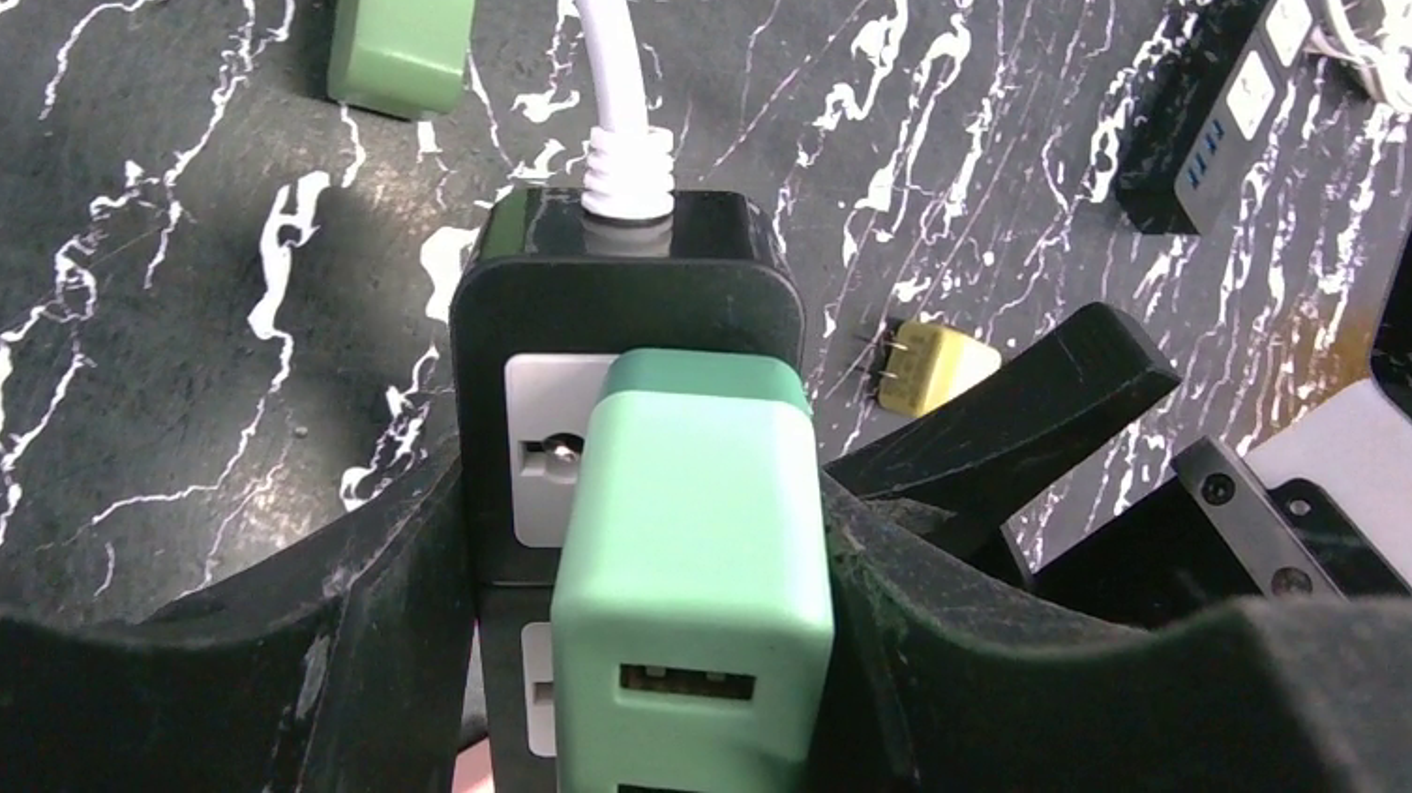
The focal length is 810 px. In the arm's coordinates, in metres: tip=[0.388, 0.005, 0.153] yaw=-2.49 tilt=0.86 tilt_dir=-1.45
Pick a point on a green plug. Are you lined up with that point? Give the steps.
Green plug: pixel (694, 619)
Where the gripper would land, going straight down: (421, 346)
Error right in the picture ≈ -0.026 m (measured parallel to the ground, though from here the point appears right of the landing spot)
Error up in the picture ≈ 0.000 m
Picture right, in the arm's axes = (cos(yaw), sin(yaw)) = (cos(-2.49), sin(-2.49)) = (-0.795, -0.606)
Picture up, in the arm's axes = (-sin(yaw), cos(yaw)) = (0.606, -0.795)
Move = error right · picture right + error up · picture up = -0.026 · (-0.795, -0.606) + 0.000 · (0.606, -0.795) = (0.021, 0.016) m
Goal = tip + move = (0.388, 0.005) + (0.021, 0.016) = (0.409, 0.021) m
Length of the move = √(0.021² + 0.016²) = 0.026 m
Lined up (within 0.02 m)? 0.026 ≥ 0.02, so no
